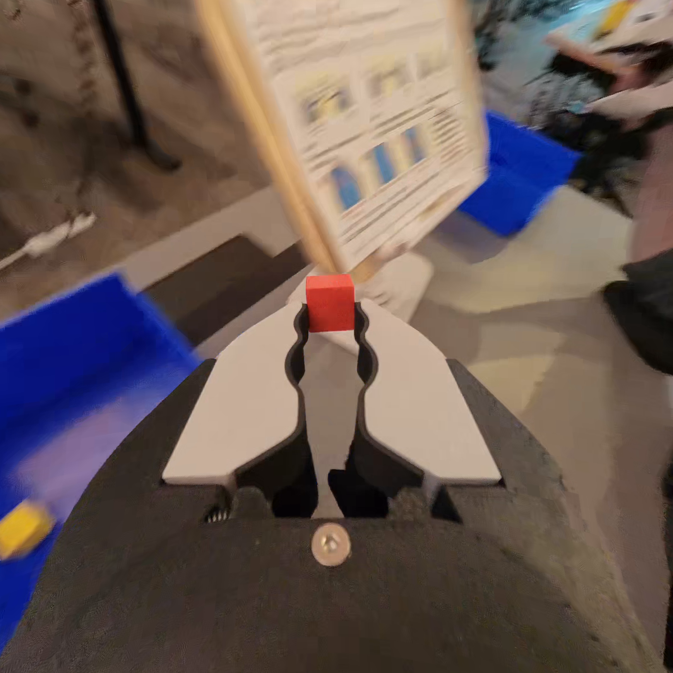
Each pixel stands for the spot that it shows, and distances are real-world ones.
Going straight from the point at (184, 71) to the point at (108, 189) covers 4.6 feet.
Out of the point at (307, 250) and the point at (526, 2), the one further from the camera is the point at (526, 2).
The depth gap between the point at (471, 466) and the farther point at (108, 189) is 4.7 feet.
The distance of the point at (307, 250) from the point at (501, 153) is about 2.2 feet.
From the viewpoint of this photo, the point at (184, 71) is 7.3 feet away.
